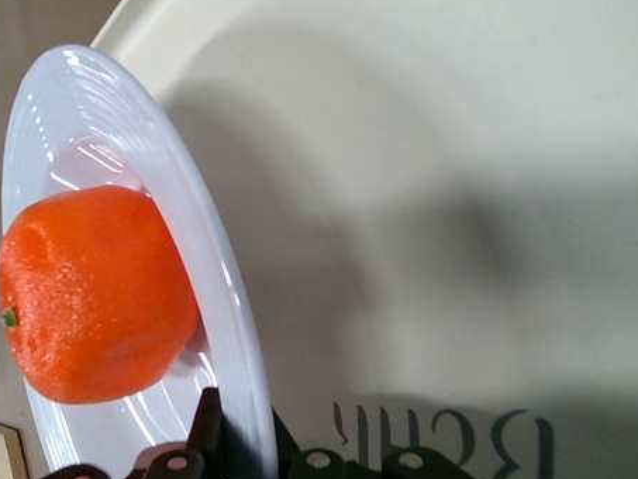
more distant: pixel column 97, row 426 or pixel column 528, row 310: pixel column 97, row 426
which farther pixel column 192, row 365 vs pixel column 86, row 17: pixel column 86, row 17
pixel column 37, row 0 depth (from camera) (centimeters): 35.5
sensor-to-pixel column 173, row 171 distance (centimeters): 11.8
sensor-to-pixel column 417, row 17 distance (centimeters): 13.9
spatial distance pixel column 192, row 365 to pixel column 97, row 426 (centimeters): 8.1
